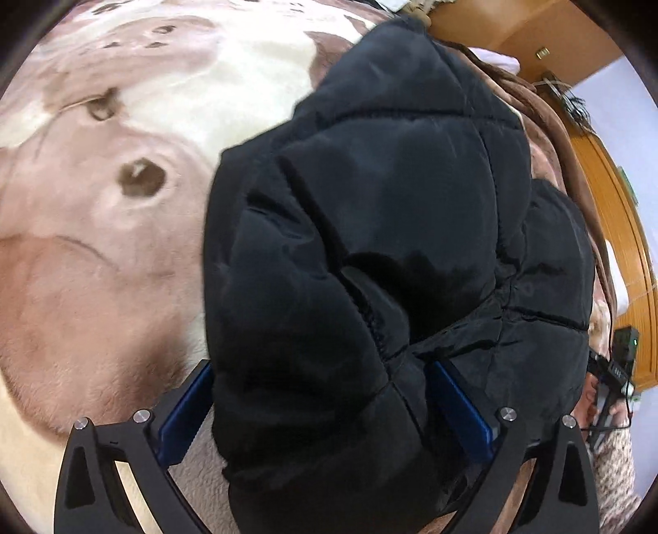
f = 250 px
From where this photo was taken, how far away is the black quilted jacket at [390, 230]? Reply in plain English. Relative to the camera, the black quilted jacket at [390, 230] sits at a depth of 7.6 cm.
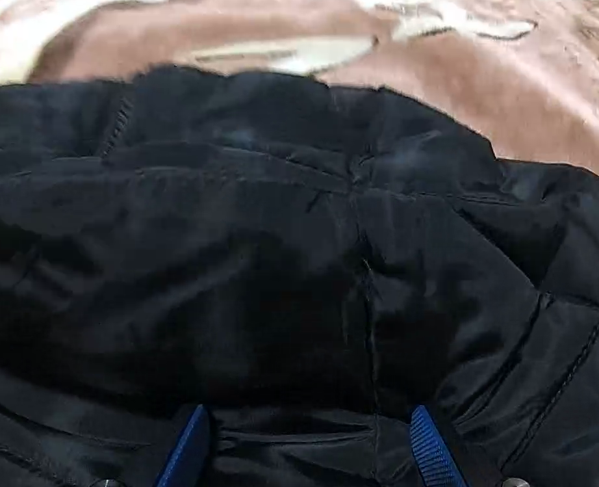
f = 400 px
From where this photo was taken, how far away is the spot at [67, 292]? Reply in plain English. Relative to the camera, the spot at [67, 292] sits at a depth of 10.3 cm.
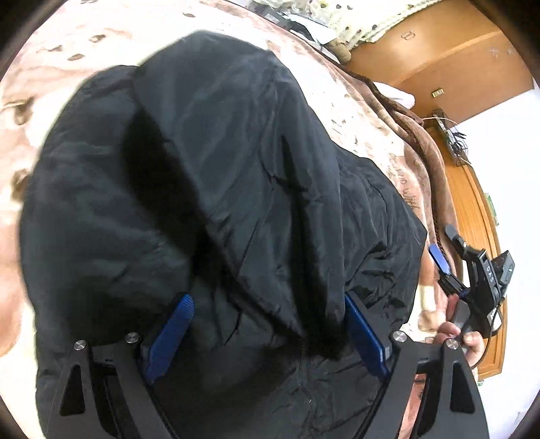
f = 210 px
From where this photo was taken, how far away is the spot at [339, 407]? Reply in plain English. Relative to the camera, the spot at [339, 407] sits at a depth of 16.5 cm.
